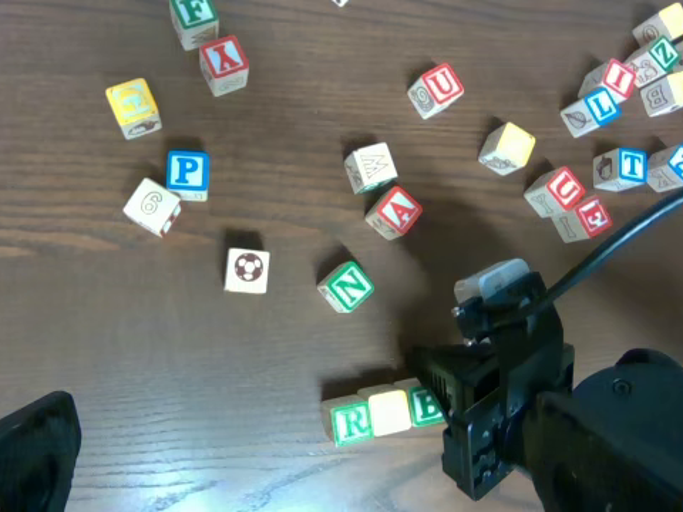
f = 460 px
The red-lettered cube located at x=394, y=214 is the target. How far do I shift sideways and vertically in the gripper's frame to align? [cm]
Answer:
Right by 8 centimetres, down by 6 centimetres
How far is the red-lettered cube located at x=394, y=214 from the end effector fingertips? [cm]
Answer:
Approximately 29 centimetres
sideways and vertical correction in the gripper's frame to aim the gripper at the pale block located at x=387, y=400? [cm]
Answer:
Right by 7 centimetres, down by 18 centimetres
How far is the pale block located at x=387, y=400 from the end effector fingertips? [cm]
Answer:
Approximately 27 centimetres
